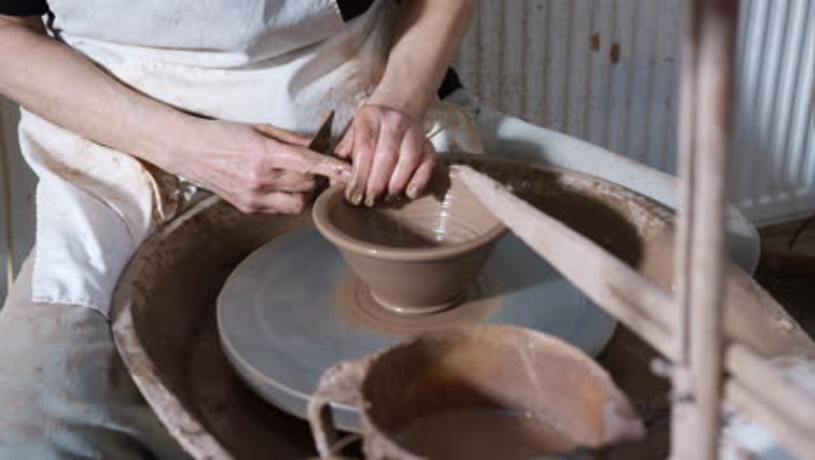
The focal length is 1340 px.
### What's the wet clay bowl's width in metres?
approx. 0.144 meters

### Estimate the physical length of the pottery wheel from the picture. In metres, please.
approx. 0.318 meters

### Depth of the wet clay bowl from the viewer in metres?
approx. 1.187 meters

### What's the camera's distance to the pottery wheel in metres?
approx. 1.116 meters

### need distance the pottery wheel seen at (343, 317) to the wet clay bowl seen at (413, 243)
In metres, please.
approx. 0.111 meters

